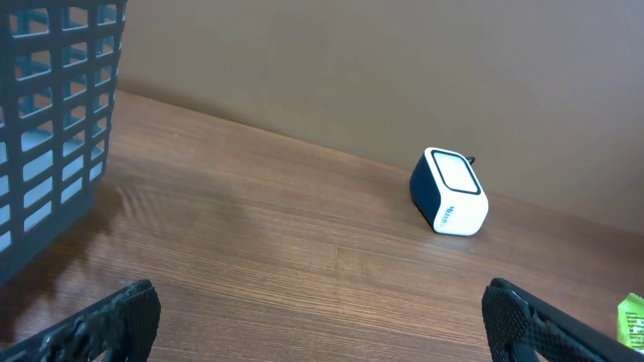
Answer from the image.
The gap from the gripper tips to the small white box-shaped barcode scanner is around sixteen inches.
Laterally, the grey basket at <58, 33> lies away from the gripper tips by six inches left.
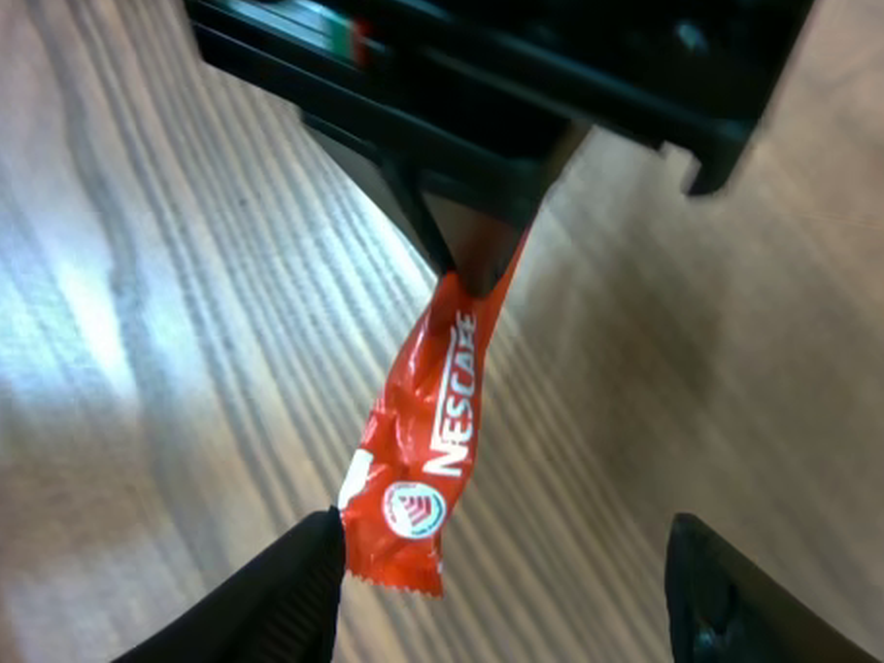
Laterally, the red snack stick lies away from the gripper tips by one inch left.
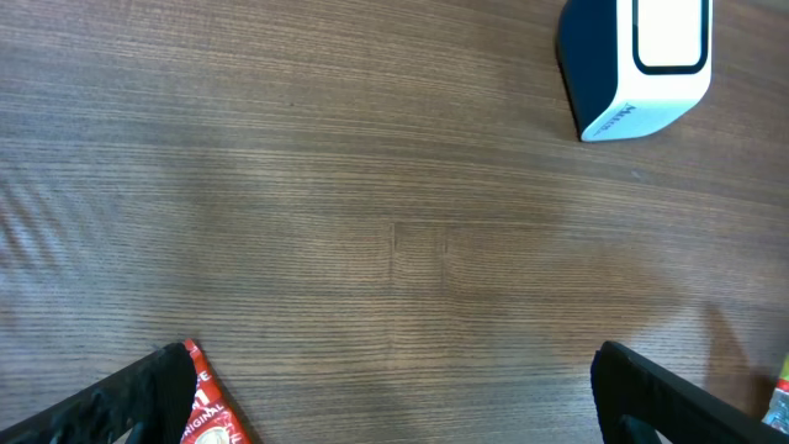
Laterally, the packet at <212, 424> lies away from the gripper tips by four inches left.
